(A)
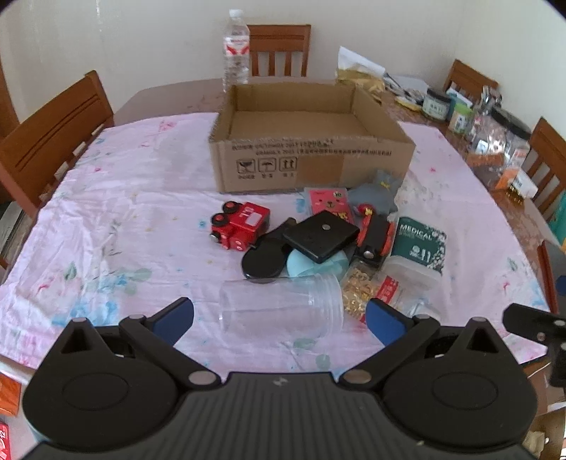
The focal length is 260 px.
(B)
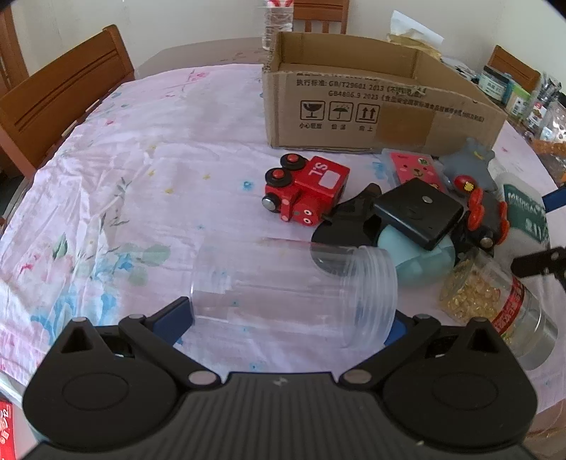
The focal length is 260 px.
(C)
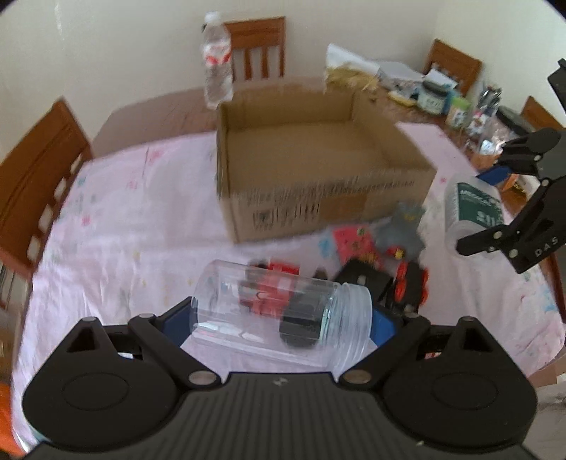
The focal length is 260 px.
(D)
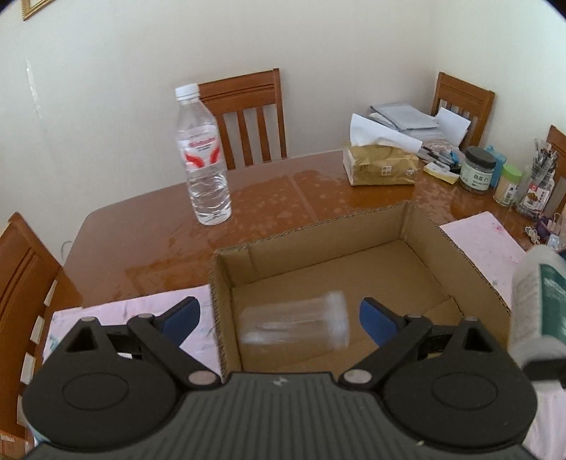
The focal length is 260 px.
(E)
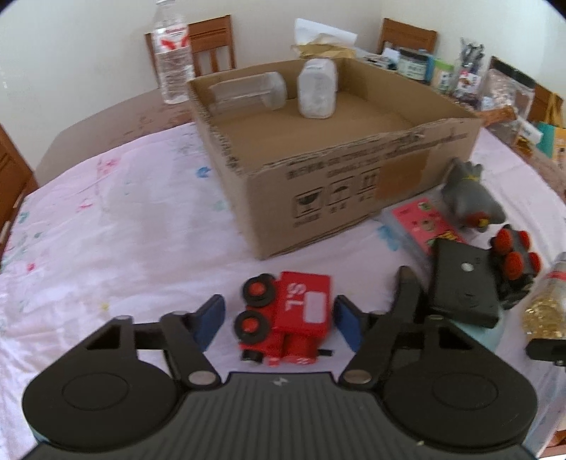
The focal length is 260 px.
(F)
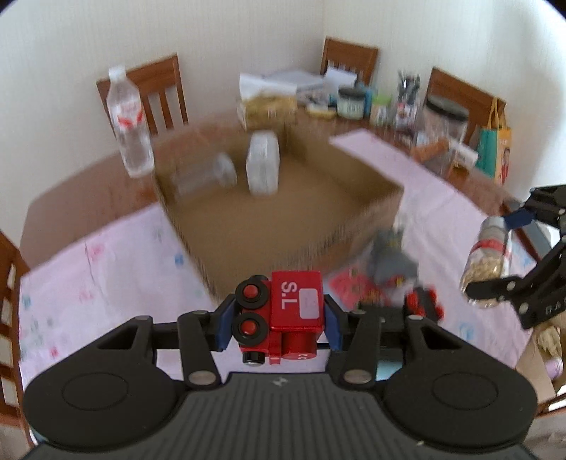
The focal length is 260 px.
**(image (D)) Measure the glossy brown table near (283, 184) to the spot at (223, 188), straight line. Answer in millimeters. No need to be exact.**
About 137 mm.

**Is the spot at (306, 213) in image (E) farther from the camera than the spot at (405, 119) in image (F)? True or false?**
False.

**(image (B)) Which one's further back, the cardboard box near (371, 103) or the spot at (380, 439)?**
The cardboard box near (371, 103).

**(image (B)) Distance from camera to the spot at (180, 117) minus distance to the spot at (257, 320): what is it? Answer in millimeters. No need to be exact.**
About 144 mm.

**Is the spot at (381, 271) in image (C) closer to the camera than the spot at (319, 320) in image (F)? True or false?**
False.

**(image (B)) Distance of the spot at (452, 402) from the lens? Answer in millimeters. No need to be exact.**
About 42 mm.

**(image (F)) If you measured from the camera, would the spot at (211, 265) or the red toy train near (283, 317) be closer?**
The red toy train near (283, 317).

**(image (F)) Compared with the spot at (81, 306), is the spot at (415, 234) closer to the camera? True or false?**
False.

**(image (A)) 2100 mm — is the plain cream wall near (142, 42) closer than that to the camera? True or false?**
True.

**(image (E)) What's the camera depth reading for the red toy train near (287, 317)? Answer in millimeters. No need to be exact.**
About 127 mm.

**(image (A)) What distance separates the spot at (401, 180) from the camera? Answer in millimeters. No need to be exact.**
About 294 mm.

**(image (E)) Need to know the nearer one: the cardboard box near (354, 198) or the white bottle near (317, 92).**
The cardboard box.

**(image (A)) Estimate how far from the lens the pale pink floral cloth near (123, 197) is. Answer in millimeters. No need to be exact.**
About 312 mm.

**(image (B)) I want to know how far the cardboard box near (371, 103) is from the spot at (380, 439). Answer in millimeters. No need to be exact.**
About 221 mm.

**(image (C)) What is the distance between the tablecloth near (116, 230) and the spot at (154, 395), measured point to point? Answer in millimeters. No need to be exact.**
About 325 mm.

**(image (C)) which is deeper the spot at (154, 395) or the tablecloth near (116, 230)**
The tablecloth near (116, 230).

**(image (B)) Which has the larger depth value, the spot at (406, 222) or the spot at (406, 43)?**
The spot at (406, 43).

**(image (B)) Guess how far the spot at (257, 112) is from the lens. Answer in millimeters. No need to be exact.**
About 276 mm.

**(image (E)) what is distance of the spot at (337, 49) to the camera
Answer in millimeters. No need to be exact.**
About 449 mm.

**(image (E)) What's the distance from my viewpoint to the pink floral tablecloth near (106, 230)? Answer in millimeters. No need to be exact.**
About 205 mm.

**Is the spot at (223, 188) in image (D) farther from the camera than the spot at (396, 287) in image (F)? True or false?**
True.

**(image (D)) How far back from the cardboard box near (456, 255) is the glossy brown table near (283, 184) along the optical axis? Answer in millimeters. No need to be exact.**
About 252 mm.

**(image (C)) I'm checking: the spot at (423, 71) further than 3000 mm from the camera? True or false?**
False.

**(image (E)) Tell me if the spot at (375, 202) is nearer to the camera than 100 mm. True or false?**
False.

